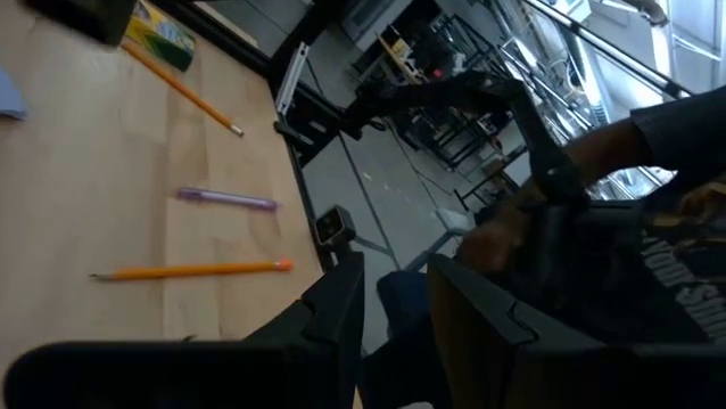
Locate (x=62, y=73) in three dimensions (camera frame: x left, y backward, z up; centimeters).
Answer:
(30.4, -37.1, 13.2)

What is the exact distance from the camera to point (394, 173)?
413.1 cm

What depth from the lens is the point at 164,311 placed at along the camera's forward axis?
0.947 feet

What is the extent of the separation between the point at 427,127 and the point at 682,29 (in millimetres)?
2747

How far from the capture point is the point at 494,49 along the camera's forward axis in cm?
500.2

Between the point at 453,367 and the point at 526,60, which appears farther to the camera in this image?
the point at 526,60

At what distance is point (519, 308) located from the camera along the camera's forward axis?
70 millimetres

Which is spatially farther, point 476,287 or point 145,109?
point 145,109

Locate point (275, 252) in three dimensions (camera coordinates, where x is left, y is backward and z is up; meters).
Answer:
(0.103, -0.436, -0.057)

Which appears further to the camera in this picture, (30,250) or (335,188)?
(335,188)

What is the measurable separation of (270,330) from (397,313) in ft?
4.101

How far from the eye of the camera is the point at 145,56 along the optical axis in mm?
498

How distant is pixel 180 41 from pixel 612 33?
465.0 cm

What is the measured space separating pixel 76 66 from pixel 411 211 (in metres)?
3.432

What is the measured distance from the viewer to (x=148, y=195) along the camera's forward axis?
0.351 meters

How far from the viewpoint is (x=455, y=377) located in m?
0.081

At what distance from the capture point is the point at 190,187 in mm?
400
